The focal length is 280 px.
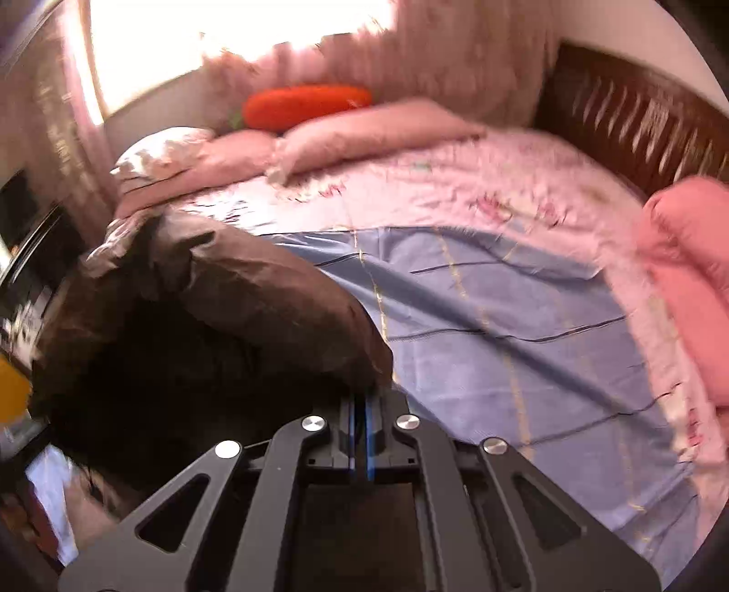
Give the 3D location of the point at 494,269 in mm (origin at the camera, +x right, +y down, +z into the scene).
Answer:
(217, -50, 422)

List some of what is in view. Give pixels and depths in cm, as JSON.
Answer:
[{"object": "blue striped cloth", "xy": [523, 328], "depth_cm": 34.6}]

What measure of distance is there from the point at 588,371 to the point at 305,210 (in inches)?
24.48

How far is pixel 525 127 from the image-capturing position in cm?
102.2

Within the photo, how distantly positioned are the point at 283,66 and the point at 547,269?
1.170 metres

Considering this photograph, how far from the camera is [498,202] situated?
0.547 meters

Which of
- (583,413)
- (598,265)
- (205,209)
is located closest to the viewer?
(583,413)

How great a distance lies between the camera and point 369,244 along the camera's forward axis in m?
0.485

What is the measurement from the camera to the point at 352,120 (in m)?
0.753

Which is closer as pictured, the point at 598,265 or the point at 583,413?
the point at 583,413

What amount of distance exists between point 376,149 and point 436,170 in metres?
0.208

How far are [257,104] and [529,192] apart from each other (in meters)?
0.996

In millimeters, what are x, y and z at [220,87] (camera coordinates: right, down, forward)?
(-595, -897, 807)

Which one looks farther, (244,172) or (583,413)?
(244,172)

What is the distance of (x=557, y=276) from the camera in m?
0.396

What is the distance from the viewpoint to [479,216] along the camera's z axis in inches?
20.38

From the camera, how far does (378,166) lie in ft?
2.342

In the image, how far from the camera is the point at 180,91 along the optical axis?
76.8 cm
